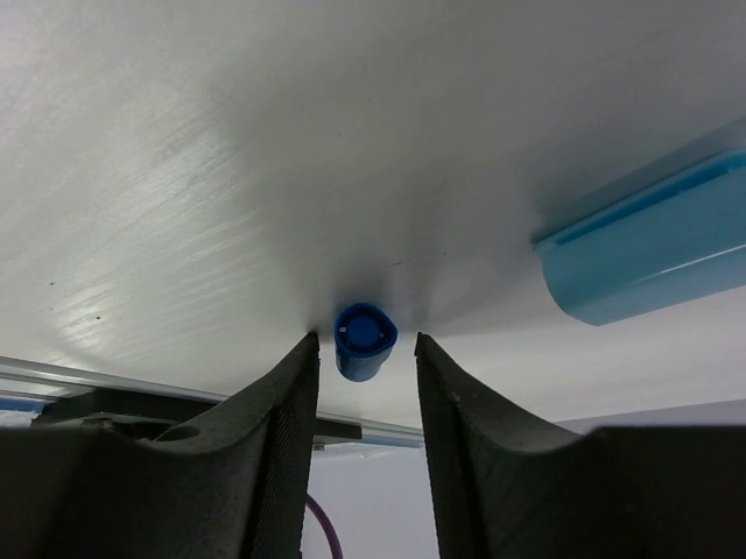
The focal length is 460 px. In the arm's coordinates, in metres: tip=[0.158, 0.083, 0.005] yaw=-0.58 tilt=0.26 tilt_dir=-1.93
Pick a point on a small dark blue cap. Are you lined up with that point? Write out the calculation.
Small dark blue cap: at (364, 332)
Spot straight below the gripper: (365, 344)
Gap right in the picture: about 0.000 m
Gap up in the picture: about 0.024 m
Picture right, in the arm's axes = (cos(yaw), sin(yaw)) = (cos(-0.58), sin(-0.58)) = (0.836, -0.548)
Picture up, in the arm's axes = (-sin(yaw), cos(yaw)) = (0.548, 0.836)
Move = gap right * picture right + gap up * picture up = 0.000 * (0.836, -0.548) + 0.024 * (0.548, 0.836) = (0.013, 0.020) m
New position = tip + move = (0.158, 0.083) + (0.013, 0.020) = (0.171, 0.103) m
Distance to move = sqrt(0.013^2 + 0.020^2) = 0.024 m
Lined up (within 0.02 m)? 0.024 >= 0.02, so no
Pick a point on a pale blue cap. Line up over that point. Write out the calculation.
Pale blue cap: at (653, 250)
Spot straight below the gripper: (365, 344)
Gap right in the picture: about 0.049 m
Gap up in the picture: about 0.076 m
Picture right, in the arm's axes = (cos(yaw), sin(yaw)) = (cos(-0.58), sin(-0.58)) = (0.836, -0.548)
Picture up, in the arm's axes = (-sin(yaw), cos(yaw)) = (0.548, 0.836)
Move = gap right * picture right + gap up * picture up = 0.049 * (0.836, -0.548) + 0.076 * (0.548, 0.836) = (0.083, 0.037) m
New position = tip + move = (0.158, 0.083) + (0.083, 0.037) = (0.241, 0.120) m
Distance to move = sqrt(0.083^2 + 0.037^2) = 0.091 m
Lined up before the move (within 0.02 m)? 0.091 >= 0.02, so no
